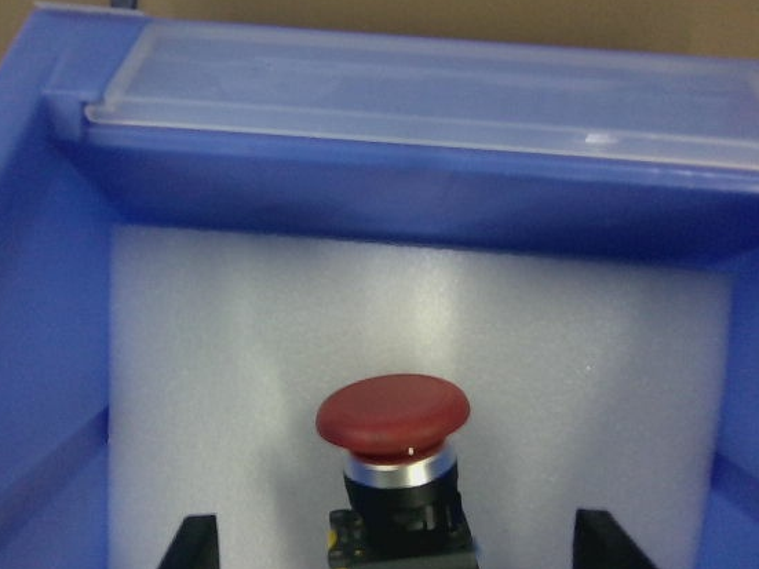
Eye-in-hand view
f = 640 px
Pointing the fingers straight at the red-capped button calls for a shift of 0.001 m to the left and 0.029 m up.
